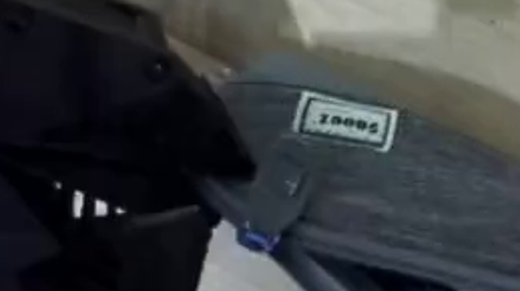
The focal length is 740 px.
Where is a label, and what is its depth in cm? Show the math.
Location: (350, 121)
Endpoints: (295, 111), (394, 132)
Size in pixels = √((394 − 295)² + (132 − 111)²) = 101 px
True size ≈ 3.7 cm
Depth = focal length × true size ÷ size in pixels = 740 × 3.7 ÷ 101 = 27.1 cm
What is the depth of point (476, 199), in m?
0.248
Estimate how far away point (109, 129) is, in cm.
20.5
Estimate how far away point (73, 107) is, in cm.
19.5
